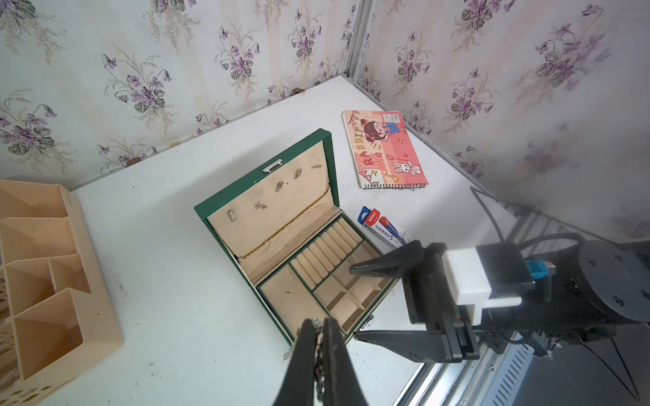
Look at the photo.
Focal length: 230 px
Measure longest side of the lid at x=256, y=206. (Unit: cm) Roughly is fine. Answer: 22
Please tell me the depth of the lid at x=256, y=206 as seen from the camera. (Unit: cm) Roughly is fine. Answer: 35
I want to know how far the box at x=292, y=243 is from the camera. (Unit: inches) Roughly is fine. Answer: 17
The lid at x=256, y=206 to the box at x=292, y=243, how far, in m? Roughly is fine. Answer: 0.12
